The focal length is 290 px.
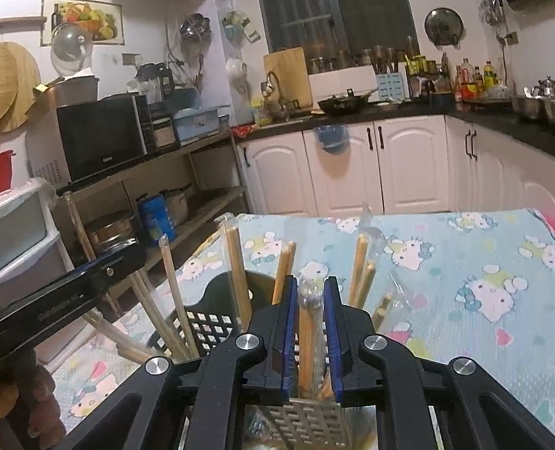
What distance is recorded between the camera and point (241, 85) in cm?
199.6

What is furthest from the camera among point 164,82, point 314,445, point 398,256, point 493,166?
point 164,82

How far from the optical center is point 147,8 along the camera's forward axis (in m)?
1.333

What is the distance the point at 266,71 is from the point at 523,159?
1893 millimetres

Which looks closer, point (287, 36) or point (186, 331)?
point (186, 331)

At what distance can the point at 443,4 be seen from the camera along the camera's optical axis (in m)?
1.357

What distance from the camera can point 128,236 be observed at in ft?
3.103

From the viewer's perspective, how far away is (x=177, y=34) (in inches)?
64.05

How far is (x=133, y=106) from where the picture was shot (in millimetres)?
1000

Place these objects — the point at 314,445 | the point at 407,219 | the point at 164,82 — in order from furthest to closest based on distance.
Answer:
the point at 164,82, the point at 407,219, the point at 314,445

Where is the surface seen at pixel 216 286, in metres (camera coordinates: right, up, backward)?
(-0.052, -0.052, -0.240)

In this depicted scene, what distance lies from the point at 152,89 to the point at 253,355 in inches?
54.48

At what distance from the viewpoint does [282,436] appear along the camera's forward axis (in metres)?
0.201

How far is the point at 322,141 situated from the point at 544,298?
1.400 metres

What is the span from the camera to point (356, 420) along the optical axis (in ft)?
0.740

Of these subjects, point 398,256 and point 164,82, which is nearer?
point 398,256

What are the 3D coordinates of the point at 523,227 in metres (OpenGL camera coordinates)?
(0.474, -0.010, -0.416)

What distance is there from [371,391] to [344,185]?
5.408 feet

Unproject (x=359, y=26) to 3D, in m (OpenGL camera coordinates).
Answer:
(0.574, 1.488, -1.751)

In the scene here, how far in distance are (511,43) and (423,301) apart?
1795 mm

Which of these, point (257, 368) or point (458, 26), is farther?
point (458, 26)

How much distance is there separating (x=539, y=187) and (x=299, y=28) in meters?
2.147

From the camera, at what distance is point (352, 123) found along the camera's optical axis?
1.480 m
